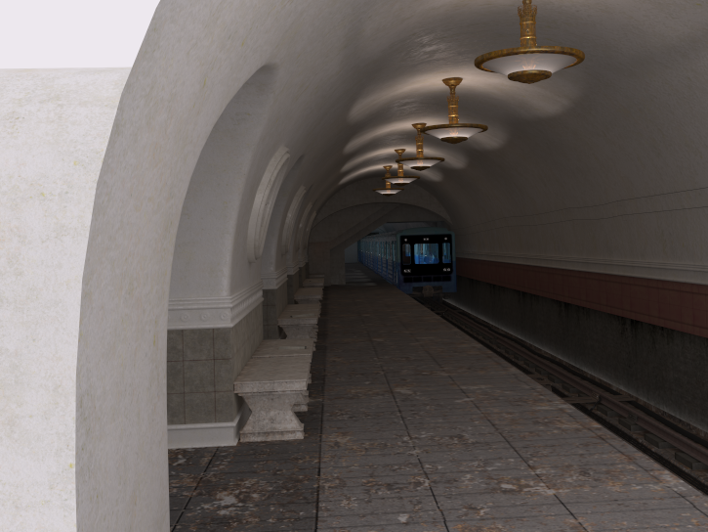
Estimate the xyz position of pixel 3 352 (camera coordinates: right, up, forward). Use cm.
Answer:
(-179, -44, 458)

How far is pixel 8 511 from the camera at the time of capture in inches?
181

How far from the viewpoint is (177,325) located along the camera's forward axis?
287 inches

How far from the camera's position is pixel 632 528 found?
4837 millimetres

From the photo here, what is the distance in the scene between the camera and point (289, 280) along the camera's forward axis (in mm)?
19305

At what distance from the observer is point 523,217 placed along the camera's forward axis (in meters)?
20.3

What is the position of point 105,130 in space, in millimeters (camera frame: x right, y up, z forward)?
(-1369, 750, 4845)

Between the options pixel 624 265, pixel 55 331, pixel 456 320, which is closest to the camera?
pixel 55 331

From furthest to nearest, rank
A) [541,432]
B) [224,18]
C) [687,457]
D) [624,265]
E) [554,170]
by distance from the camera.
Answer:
[554,170] > [624,265] > [687,457] > [541,432] > [224,18]

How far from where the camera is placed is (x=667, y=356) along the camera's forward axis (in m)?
12.4

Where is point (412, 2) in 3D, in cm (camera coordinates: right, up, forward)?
(52, 234, 760)

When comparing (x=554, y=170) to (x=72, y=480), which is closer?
(x=72, y=480)

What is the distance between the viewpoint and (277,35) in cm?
520

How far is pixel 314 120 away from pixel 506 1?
2.72 meters

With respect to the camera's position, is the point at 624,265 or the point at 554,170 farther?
the point at 554,170

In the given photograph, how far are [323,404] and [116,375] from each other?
560 centimetres

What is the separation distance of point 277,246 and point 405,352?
2.60 metres

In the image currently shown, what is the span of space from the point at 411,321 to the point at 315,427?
9.97 metres

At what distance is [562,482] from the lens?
579cm

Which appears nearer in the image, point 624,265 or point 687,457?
point 687,457

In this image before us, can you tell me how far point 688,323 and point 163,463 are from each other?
8809 millimetres

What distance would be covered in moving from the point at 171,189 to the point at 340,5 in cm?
253

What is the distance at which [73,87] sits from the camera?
16.9ft
